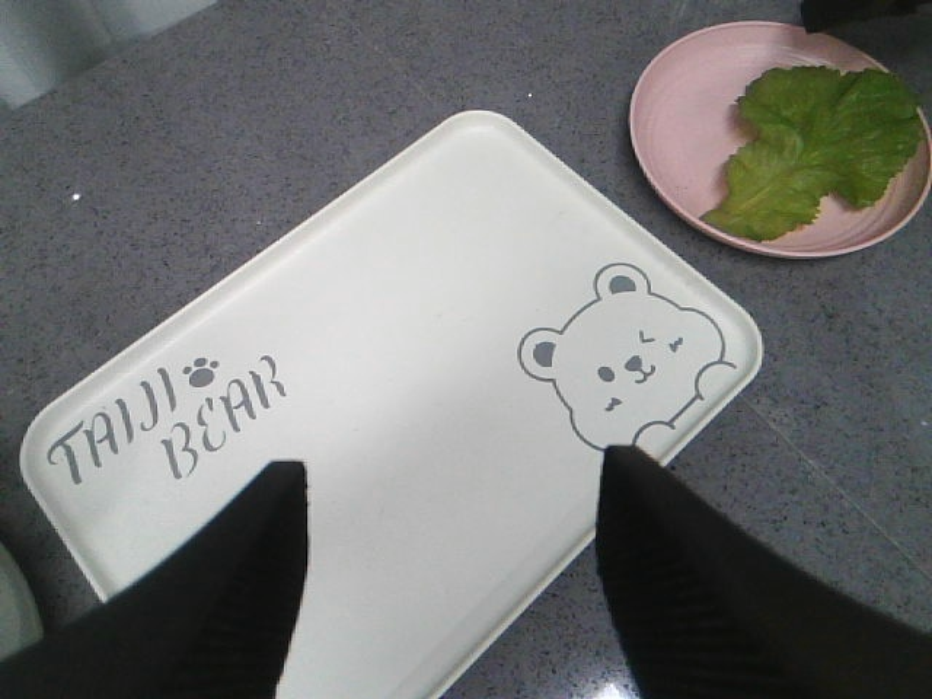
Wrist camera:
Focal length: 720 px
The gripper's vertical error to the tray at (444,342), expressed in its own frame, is 4 inches down.
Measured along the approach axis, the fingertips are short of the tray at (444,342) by 12 inches.
